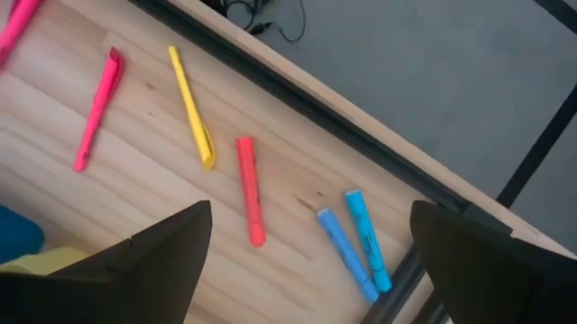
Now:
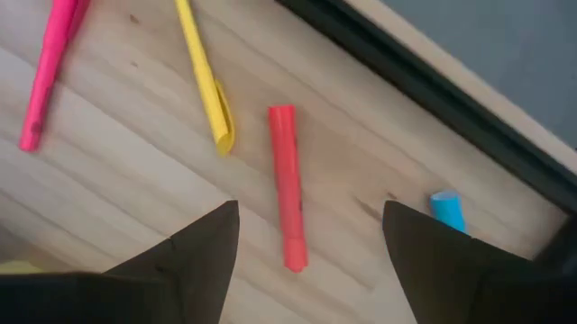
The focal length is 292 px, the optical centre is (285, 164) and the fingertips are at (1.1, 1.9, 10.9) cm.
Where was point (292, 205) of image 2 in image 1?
[253, 200]
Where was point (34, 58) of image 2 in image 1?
[86, 112]
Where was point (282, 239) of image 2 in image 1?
[247, 224]
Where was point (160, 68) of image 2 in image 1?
[167, 116]
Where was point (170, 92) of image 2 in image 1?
[173, 131]
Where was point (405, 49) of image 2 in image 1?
[324, 105]
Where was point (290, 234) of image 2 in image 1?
[252, 220]
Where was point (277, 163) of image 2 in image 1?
[242, 174]
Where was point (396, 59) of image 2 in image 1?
[317, 110]
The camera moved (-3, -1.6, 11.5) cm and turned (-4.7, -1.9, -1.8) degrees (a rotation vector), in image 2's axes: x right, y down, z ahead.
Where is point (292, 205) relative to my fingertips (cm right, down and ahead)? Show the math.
In image 1: (253, 200)
Lens distortion: small
Corrected for the turn = (253, 200) rotated by (4.7, 1.9, 1.8) degrees = (262, 175)
Disparity in x = 262 - 292 = -30 px
Pixels from centre = 262 - 285 = -23 px
Depth = (focal length * move right - pixels from centre * move ahead) / disparity = (292 * (-3) - (-23) * 11.5) / (-30) = (-876 - (-264.5)) / (-30) = -611.5 / (-30) = 20.4 cm
Right of the camera = (x - centre x) * depth / focal length = (292 - 285) * 20.4 / 292 = 0.5 cm
Down from the camera = (y - centre y) * depth / focal length = (205 - 164) * 20.4 / 292 = 2.9 cm
Offset = (right, down, depth) - fingertips = (0.5, 2.9, 20.4) - (1.1, 1.9, 10.9) = (-0.6, 1.0, 9.5) cm
Is that point where the fingertips would close? no
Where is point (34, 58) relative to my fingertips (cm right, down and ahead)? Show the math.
In image 1: (86, 112)
Lens distortion: small
Corrected for the turn = (86, 112) rotated by (4.7, 1.9, 1.8) degrees = (98, 82)
Disparity in x = 98 - 34 = 64 px
Pixels from centre = 98 - 285 = -187 px
Depth = (focal length * move right - pixels from centre * move ahead) / disparity = (292 * (-3) - (-187) * 11.5) / 64 = (-876 - (-2150.5)) / 64 = 1274.5 / 64 = 19.9 cm
Right of the camera ≈ -17.3 cm
Down from the camera ≈ -7.3 cm
Offset = (right, down, depth) - fingertips = (-17.3, -7.3, 19.9) - (1.1, 1.9, 10.9) = (-18.4, -9.2, 9.0) cm
Is that point where the fingertips would close? no
